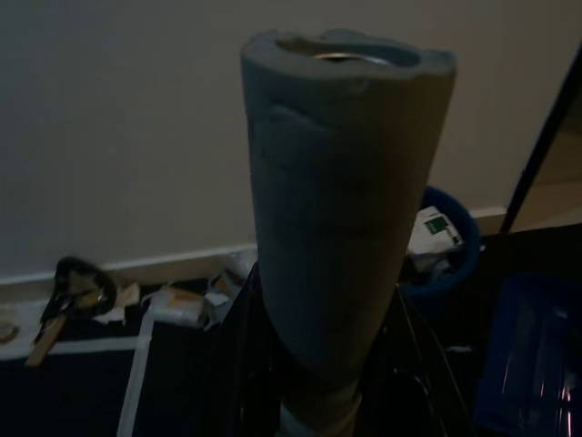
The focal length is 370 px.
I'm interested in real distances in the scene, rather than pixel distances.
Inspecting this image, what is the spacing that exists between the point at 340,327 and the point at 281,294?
11mm

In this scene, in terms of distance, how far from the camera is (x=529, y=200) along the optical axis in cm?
95.5

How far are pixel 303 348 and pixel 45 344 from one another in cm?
98.2

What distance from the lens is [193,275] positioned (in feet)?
2.933

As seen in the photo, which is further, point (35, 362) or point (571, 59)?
point (35, 362)

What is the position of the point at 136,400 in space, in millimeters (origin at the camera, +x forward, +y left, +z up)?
(729, 313, -367)

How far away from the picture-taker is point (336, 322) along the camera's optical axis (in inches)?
2.37

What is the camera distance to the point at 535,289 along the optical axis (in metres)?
0.732

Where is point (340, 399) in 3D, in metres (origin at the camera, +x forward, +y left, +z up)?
(0.076, -0.010, -0.038)

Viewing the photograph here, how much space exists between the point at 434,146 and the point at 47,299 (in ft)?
3.548

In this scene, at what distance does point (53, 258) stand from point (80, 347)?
0.699 ft

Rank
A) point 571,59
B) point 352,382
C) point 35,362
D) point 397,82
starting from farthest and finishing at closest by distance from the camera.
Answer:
1. point 35,362
2. point 571,59
3. point 352,382
4. point 397,82

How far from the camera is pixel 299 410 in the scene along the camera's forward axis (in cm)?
7.8

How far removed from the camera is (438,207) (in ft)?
2.269

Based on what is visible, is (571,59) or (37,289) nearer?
(571,59)

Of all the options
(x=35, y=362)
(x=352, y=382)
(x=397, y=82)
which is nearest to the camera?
(x=397, y=82)

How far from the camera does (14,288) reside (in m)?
0.871

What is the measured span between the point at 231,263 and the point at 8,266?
1.699 feet

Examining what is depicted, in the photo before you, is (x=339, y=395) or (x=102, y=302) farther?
(x=102, y=302)

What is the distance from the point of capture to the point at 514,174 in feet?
2.580

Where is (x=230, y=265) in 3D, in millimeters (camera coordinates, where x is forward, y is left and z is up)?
(856, 144, -111)

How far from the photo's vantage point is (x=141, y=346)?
80.3 cm

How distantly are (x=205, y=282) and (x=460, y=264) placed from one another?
57.5 cm
